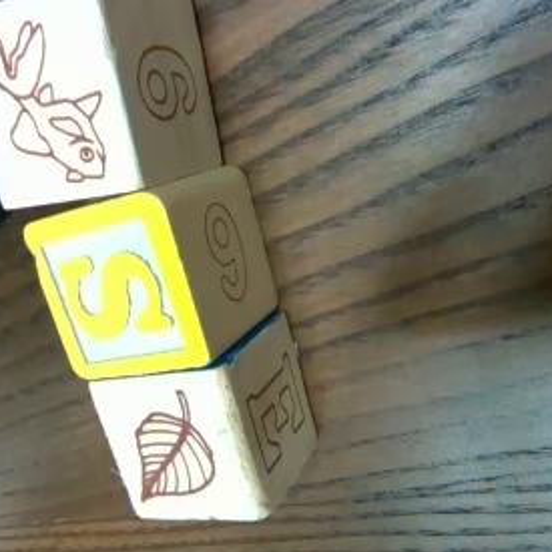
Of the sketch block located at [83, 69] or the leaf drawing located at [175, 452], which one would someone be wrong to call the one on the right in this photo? the sketch block
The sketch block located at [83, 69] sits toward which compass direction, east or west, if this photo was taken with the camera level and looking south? east
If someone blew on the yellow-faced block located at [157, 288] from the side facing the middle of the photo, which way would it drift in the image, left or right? left
